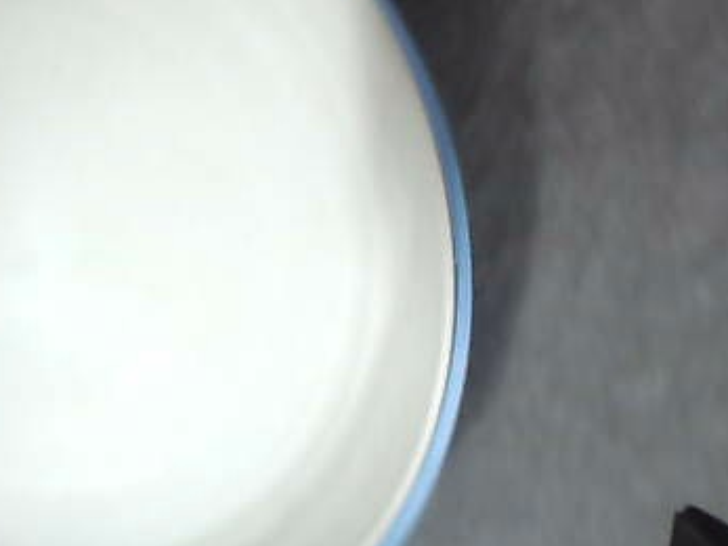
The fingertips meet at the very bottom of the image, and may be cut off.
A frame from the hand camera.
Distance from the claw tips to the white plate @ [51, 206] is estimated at 14cm.
